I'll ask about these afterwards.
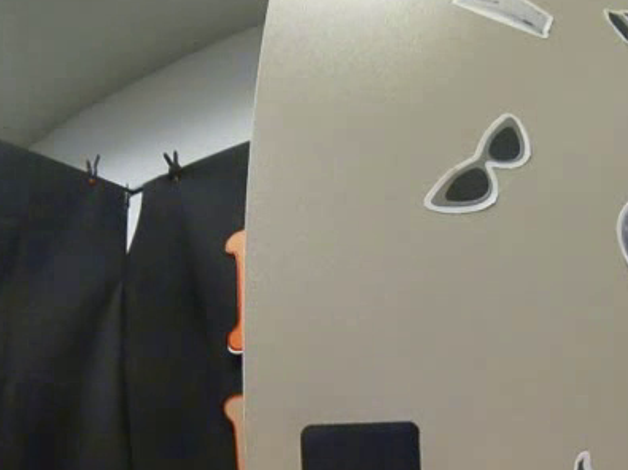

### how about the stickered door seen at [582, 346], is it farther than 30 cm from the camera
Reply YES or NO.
NO.

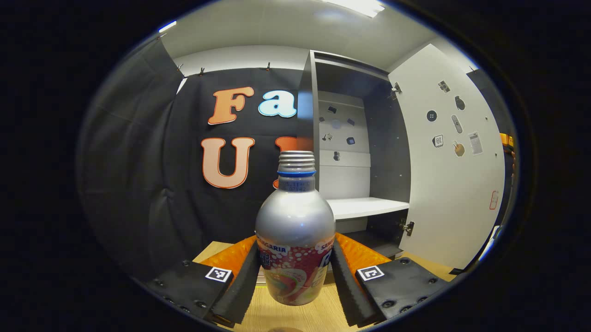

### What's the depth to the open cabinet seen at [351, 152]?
It's about 64.4 cm away.

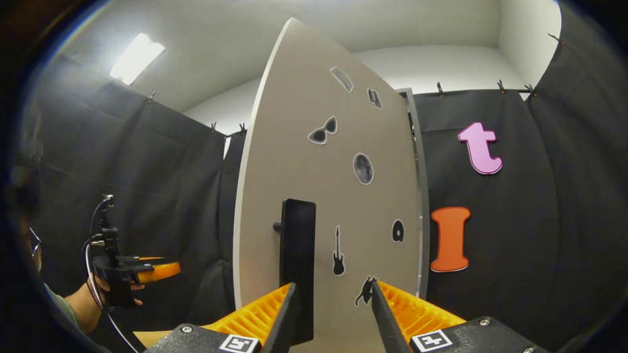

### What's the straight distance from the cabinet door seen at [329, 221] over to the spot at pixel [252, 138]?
They're about 11.9 cm apart.

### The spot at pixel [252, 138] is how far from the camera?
Somewhere near 17.6 cm.

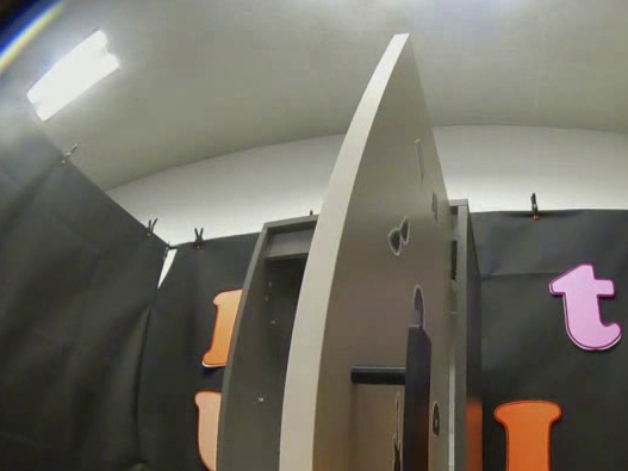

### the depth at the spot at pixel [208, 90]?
That's 226.0 cm.

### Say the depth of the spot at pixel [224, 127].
Roughly 252.7 cm from the viewpoint.

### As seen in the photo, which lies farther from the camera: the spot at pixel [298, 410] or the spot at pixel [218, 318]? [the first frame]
The farther one is the spot at pixel [218, 318].

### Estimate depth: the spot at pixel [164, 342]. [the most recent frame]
117.6 cm.

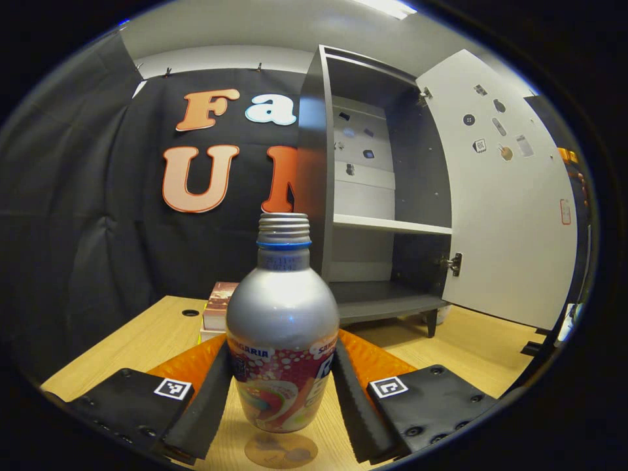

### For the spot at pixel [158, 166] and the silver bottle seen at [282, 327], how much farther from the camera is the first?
It's 54.1 cm deeper.

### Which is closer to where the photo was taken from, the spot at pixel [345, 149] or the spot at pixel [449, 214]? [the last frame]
Looks like the spot at pixel [449, 214].

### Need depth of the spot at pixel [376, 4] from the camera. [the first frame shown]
About 21.8 cm.

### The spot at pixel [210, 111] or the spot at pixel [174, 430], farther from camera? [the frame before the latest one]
The spot at pixel [210, 111] is the more distant one.

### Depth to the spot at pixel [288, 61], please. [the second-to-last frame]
Somewhere near 203.4 cm.

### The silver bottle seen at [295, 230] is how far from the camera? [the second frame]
The silver bottle seen at [295, 230] sits about 8.3 cm away.

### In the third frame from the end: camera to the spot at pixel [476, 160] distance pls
Close to 68.0 cm.

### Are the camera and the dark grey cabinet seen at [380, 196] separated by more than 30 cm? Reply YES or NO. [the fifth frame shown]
YES.

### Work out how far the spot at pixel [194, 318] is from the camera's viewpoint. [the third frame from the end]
It's roughly 67.3 cm from the lens.

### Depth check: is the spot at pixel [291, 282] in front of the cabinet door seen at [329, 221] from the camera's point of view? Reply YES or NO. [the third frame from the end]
YES.

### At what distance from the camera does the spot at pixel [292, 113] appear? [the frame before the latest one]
Maybe 238.9 cm.

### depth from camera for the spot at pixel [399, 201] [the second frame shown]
The camera is 43.4 cm from the spot at pixel [399, 201].

